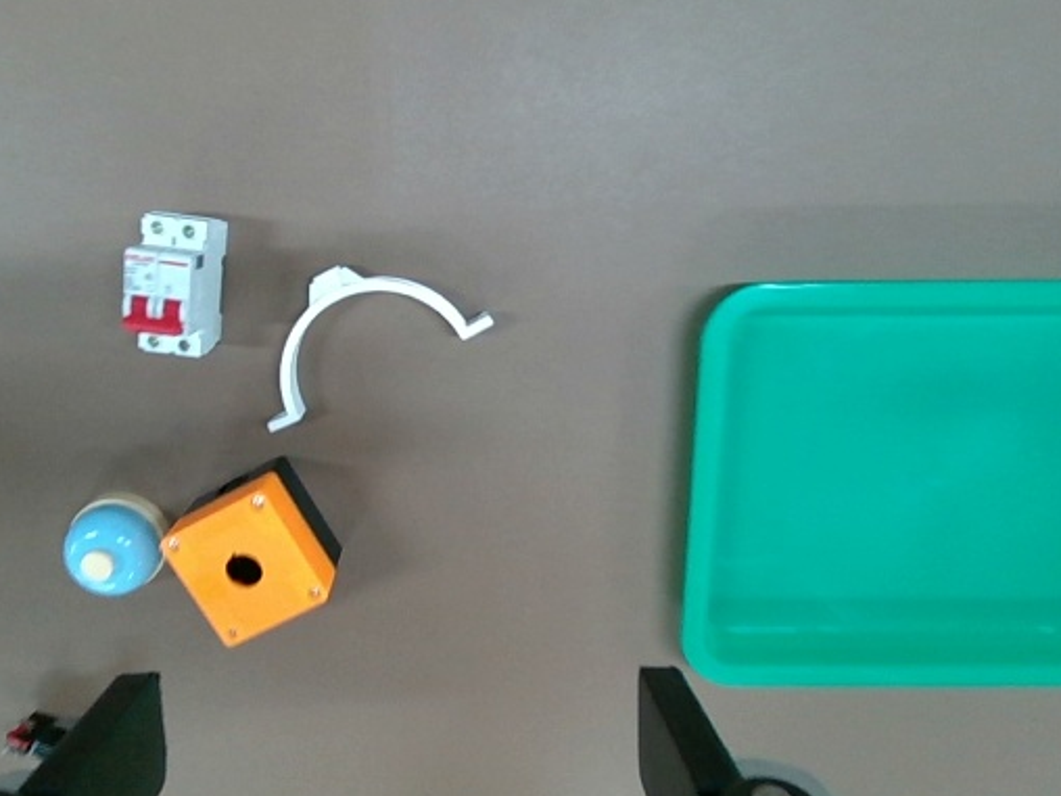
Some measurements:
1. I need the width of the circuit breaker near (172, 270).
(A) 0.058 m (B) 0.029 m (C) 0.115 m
A
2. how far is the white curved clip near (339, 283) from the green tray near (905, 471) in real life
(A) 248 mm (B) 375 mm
B
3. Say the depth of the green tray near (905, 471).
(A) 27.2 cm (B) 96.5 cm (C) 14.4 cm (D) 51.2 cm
D
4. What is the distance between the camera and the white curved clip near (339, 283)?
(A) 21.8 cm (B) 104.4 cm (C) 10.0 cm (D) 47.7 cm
D
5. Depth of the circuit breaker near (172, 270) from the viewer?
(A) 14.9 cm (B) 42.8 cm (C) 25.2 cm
B
